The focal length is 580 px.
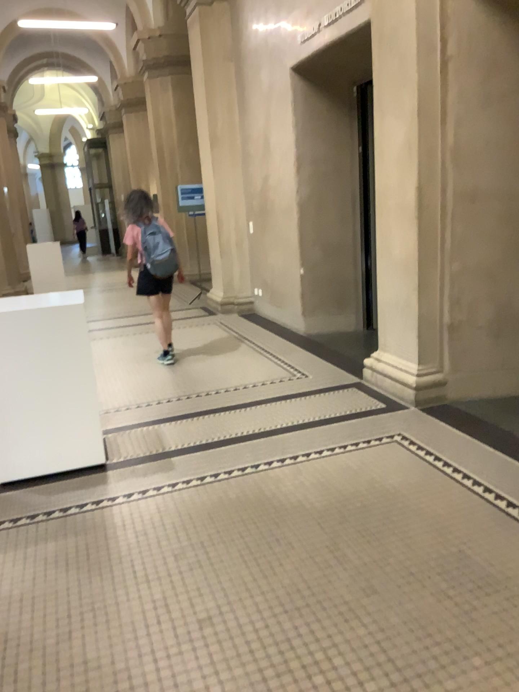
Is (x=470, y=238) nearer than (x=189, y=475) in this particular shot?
No

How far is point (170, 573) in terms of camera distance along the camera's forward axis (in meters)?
2.36

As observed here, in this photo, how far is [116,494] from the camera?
9.96ft

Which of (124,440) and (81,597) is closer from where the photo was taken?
(81,597)

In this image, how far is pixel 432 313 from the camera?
4031 millimetres

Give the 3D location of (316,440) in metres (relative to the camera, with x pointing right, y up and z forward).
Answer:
(0.36, -0.63, 3.55)

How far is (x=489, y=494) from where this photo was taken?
9.15 feet

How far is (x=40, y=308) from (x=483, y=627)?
8.49 ft

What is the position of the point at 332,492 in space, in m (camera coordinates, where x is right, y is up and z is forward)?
(0.38, -0.78, 2.91)

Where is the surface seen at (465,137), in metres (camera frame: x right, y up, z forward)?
(1.34, 1.30, 3.72)

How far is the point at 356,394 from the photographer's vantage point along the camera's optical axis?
14.1 feet

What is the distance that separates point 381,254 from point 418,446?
162 cm

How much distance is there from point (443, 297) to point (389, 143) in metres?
1.13

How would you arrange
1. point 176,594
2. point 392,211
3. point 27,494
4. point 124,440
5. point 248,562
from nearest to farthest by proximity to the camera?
point 176,594
point 248,562
point 27,494
point 124,440
point 392,211

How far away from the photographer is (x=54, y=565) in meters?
2.46

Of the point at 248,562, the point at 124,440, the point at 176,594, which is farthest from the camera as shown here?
the point at 124,440

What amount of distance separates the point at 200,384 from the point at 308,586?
2.74 m

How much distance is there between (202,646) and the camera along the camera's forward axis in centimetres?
195

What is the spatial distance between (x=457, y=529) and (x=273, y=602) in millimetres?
904

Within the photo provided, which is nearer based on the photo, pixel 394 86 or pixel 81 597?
pixel 81 597

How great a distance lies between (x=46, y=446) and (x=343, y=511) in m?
1.74

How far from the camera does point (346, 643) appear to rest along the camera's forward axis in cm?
193

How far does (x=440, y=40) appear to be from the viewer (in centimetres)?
359
